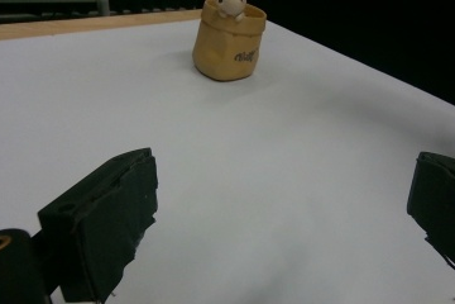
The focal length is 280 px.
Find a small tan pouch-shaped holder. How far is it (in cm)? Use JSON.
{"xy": [230, 43], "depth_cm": 31.2}
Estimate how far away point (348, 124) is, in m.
0.33
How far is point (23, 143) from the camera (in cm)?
20.1
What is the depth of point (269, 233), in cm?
19.1
